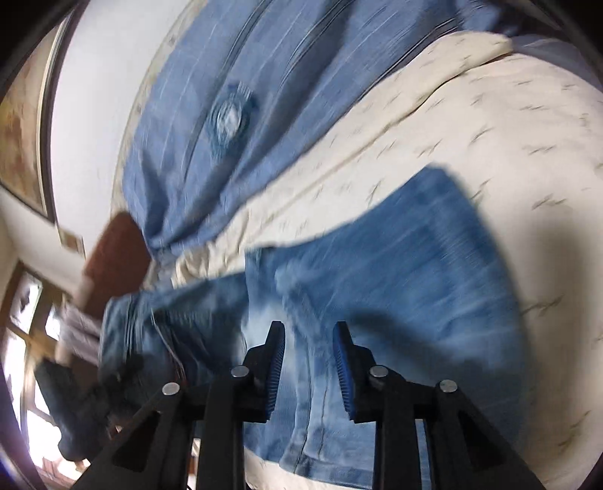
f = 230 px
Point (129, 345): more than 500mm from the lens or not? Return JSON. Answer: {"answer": false}
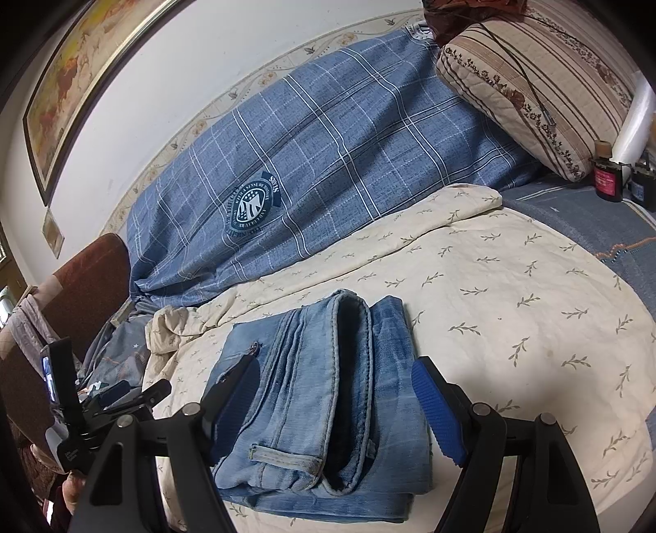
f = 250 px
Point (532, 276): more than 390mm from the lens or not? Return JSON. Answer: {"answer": false}
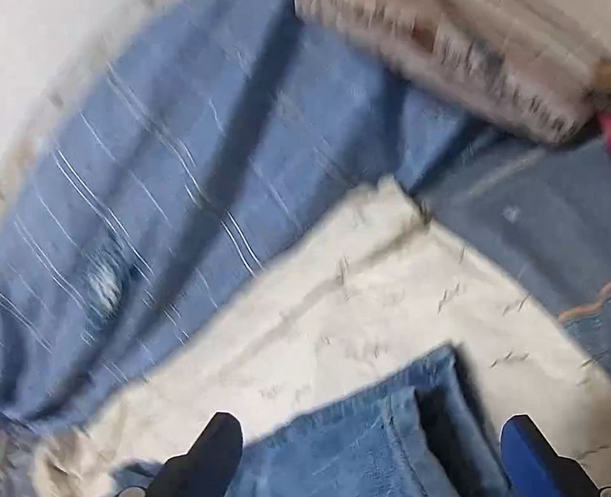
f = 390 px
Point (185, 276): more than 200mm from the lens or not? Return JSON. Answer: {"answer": true}
